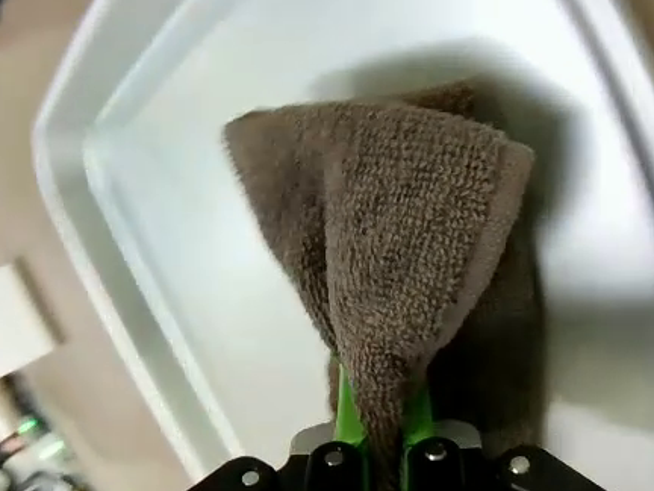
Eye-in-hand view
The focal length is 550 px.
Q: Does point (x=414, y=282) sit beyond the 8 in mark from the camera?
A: no
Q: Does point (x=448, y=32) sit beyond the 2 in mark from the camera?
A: yes
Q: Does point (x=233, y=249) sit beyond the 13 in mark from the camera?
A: no
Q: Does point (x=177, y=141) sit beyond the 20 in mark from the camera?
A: no
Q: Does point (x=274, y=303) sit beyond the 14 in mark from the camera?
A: no
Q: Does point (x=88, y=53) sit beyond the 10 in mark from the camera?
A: no
